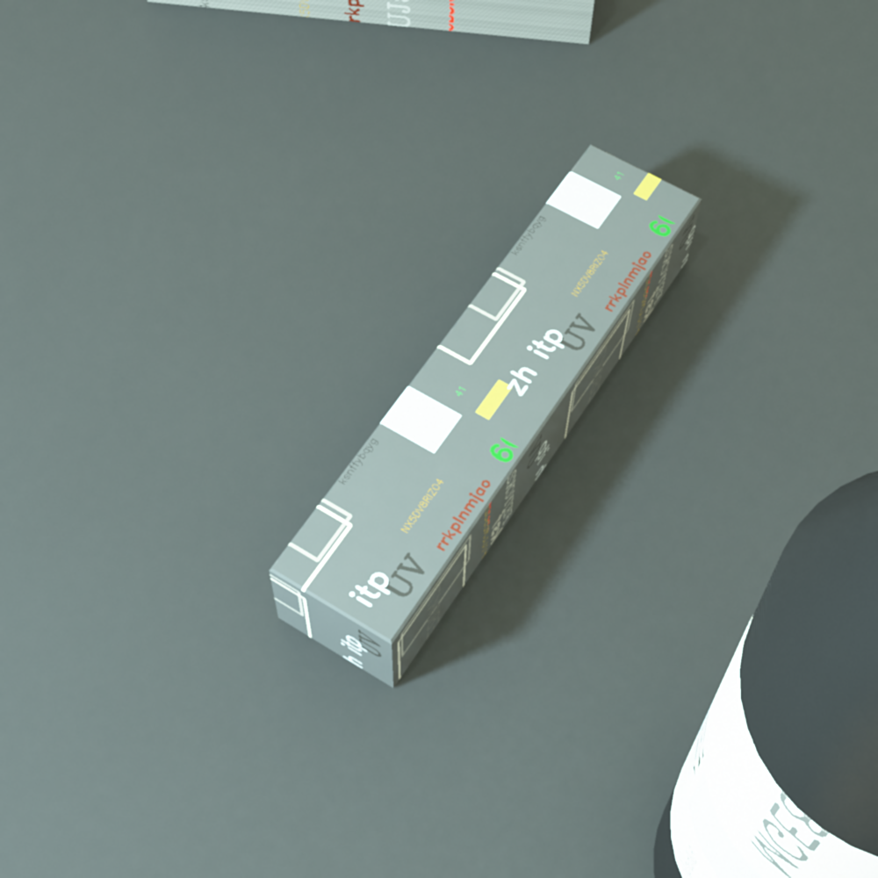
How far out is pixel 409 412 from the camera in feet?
1.694

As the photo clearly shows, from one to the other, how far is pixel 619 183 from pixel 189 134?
0.559 ft

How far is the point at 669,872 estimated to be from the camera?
459mm

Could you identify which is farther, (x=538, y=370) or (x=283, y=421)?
(x=283, y=421)

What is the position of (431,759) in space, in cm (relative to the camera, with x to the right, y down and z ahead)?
(-0.2, 9.9, 50.0)

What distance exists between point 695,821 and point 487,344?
0.179 metres

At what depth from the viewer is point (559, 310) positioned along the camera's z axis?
0.536 m

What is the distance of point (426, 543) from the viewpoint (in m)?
0.494

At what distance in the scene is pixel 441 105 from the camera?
2.058 feet

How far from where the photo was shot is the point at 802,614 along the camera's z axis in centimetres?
31.3

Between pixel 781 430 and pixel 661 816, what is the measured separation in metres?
0.144

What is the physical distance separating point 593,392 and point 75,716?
0.203m

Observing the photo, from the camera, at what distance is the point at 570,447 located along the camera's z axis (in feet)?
1.819

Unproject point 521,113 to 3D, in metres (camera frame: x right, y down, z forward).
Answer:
(0.032, -0.126, 0.626)

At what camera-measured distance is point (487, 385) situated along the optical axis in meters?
0.522

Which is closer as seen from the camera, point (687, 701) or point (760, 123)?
point (687, 701)

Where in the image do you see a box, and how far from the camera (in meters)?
(484, 416), 0.516 meters
